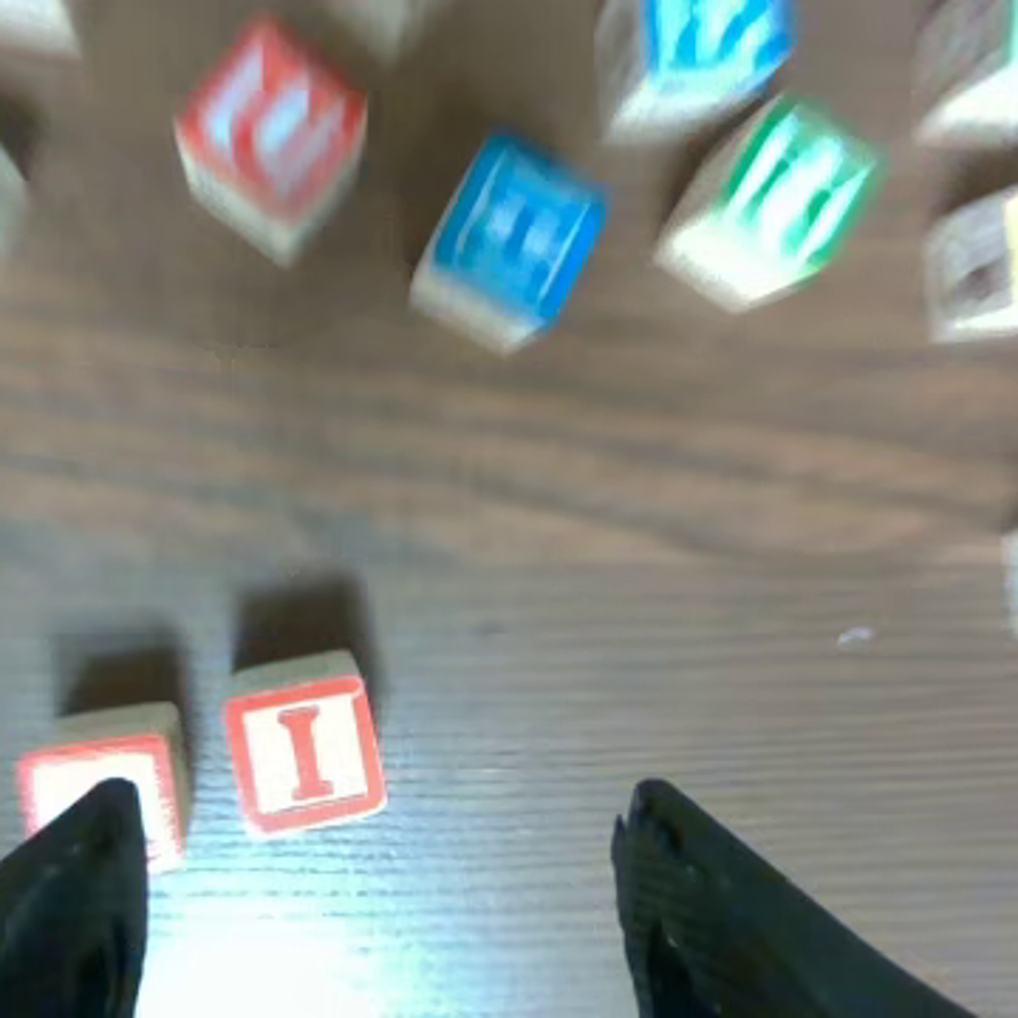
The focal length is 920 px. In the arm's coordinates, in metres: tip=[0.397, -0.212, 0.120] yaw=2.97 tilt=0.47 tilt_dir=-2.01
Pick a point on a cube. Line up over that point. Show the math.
Cube: pixel (295, 711)
Going straight down, the gripper lands at: (298, 647)
Gap right in the picture ≈ -0.001 m
Gap up in the picture ≈ -0.009 m
Picture right, in the arm's axes = (cos(yaw), sin(yaw)) = (cos(2.97), sin(2.97)) = (-0.985, 0.171)
Picture up, in the arm's axes = (-sin(yaw), cos(yaw)) = (-0.171, -0.985)
Move = gap right * picture right + gap up * picture up = -0.001 * (-0.985, 0.171) + (-0.009) * (-0.171, -0.985) = (0.003, 0.009) m
Target = tip + move = (0.397, -0.212) + (0.003, 0.009) = (0.400, -0.203) m
Length of the move = sqrt(0.003^2 + 0.009^2) = 0.009 m
Lined up already (within 0.02 m)? 0.009 < 0.02, so yes
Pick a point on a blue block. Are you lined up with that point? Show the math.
Blue block: pixel (527, 216)
Going straight down, the gripper lands at: (298, 647)
Gap right in the picture ≈ 0.046 m
Gap up in the picture ≈ 0.097 m
Picture right, in the arm's axes = (cos(yaw), sin(yaw)) = (cos(2.97), sin(2.97)) = (-0.985, 0.171)
Picture up, in the arm's axes = (-sin(yaw), cos(yaw)) = (-0.171, -0.985)
Move = gap right * picture right + gap up * picture up = 0.046 * (-0.985, 0.171) + 0.097 * (-0.171, -0.985) = (-0.062, -0.088) m
Target = tip + move = (0.397, -0.212) + (-0.062, -0.088) = (0.335, -0.300) m
Length of the move = sqrt((-0.062)^2 + (-0.088)^2) = 0.108 m
Lined up (within 0.02 m)? 0.108 >= 0.02, so no
